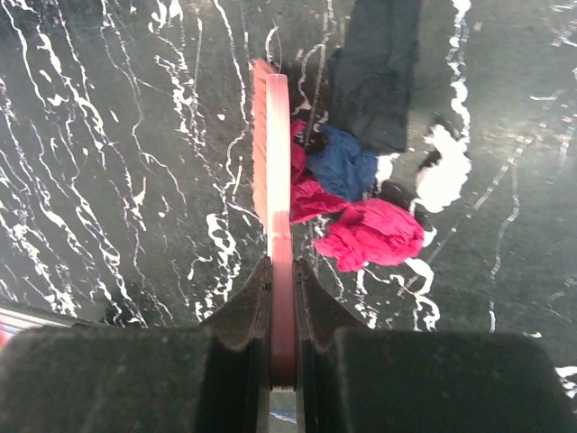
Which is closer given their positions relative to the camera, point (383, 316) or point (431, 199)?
point (431, 199)

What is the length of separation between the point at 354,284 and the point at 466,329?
9.7cm

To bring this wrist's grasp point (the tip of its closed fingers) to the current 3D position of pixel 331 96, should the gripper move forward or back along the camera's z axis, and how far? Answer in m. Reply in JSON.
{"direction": "forward", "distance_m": 0.078}

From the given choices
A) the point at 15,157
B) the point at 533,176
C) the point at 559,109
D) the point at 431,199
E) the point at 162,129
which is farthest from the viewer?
the point at 15,157

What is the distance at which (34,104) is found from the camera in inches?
12.49

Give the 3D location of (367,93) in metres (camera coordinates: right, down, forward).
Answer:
(0.049, -0.078, 0.218)

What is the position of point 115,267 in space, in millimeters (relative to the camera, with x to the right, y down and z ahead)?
(-202, 55, 409)

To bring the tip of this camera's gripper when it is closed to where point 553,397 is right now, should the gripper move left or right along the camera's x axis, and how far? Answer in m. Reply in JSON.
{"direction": "right", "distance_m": 0.025}

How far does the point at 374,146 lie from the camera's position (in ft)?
0.766

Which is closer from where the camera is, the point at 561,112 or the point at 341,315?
the point at 341,315

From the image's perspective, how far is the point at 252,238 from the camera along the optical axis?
0.314 meters

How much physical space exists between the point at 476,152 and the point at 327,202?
9.9cm

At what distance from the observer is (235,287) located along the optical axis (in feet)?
1.169

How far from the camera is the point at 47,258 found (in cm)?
45.2

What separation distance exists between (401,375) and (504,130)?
0.217 meters

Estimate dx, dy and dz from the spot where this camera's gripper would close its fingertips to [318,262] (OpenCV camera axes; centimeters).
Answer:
(2.7, 1.7, 15.4)

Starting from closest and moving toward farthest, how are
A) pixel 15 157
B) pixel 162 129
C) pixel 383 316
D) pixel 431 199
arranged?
pixel 431 199, pixel 162 129, pixel 383 316, pixel 15 157

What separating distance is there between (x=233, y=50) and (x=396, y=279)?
0.208 metres

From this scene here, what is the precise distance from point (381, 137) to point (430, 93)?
38 mm

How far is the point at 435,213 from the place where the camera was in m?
0.244

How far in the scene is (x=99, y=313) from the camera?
482 millimetres

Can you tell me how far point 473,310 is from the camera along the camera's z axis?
276 millimetres

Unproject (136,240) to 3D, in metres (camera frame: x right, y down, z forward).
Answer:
(-0.160, 0.021, 0.370)

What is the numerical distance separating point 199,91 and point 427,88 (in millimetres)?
156

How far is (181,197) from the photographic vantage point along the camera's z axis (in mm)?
316

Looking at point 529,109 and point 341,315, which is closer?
point 341,315

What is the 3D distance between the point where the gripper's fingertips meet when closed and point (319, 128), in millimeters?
123
